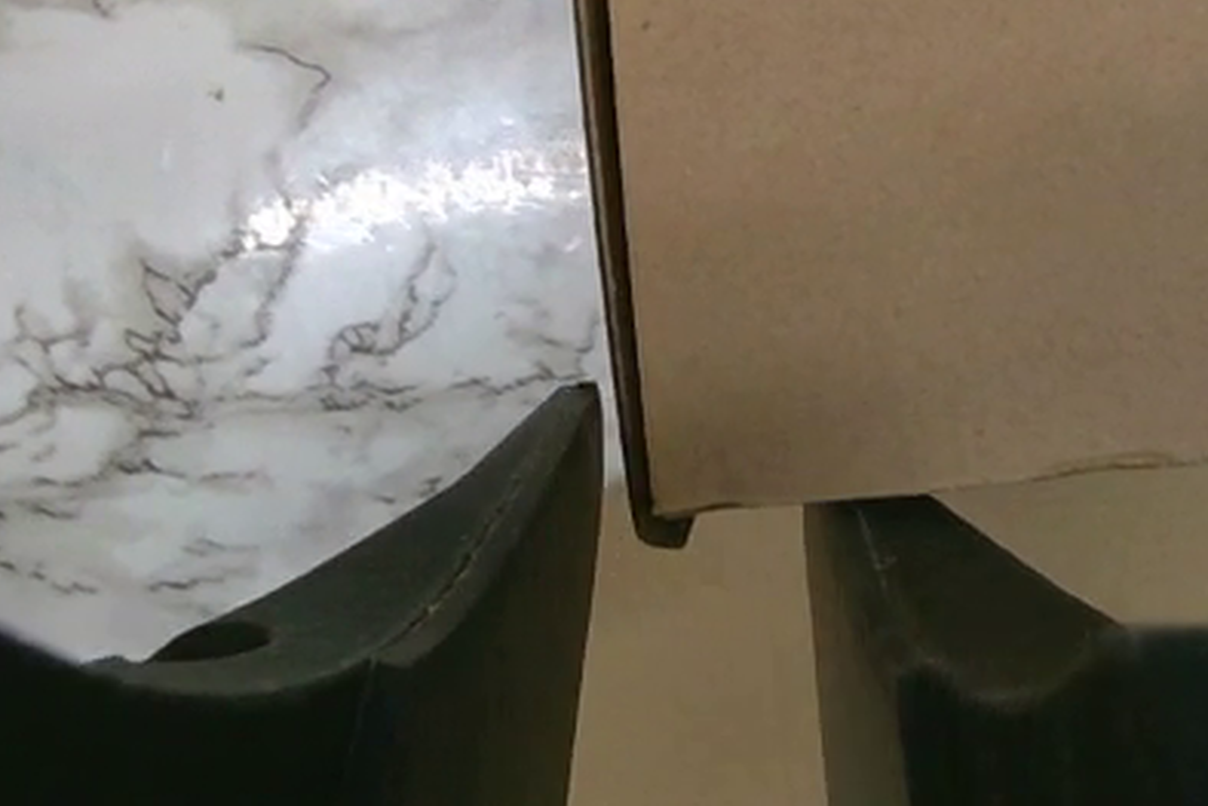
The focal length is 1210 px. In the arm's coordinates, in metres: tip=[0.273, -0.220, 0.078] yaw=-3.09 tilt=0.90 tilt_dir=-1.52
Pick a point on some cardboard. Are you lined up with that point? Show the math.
Cardboard: pixel (1160, 139)
Spot straight below the gripper: (698, 420)
Gap right in the image ≈ 0.042 m
Gap up in the image ≈ 0.029 m
Image right, in the arm's axes = (cos(yaw), sin(yaw)) = (cos(-3.09), sin(-3.09)) = (-0.999, -0.052)
Image up, in the arm's axes = (-sin(yaw), cos(yaw)) = (0.052, -0.999)
Move = gap right × image right + gap up × image up = 0.042 × (-0.999, -0.052) + 0.029 × (0.052, -0.999) = (-0.040, -0.031) m
New position = tip + move = (0.273, -0.220) + (-0.040, -0.031) = (0.233, -0.251) m
Length of the move = √((-0.040)² + (-0.031)²) = 0.051 m
Lined up (within 0.02 m)? 0.051 ≥ 0.02, so no
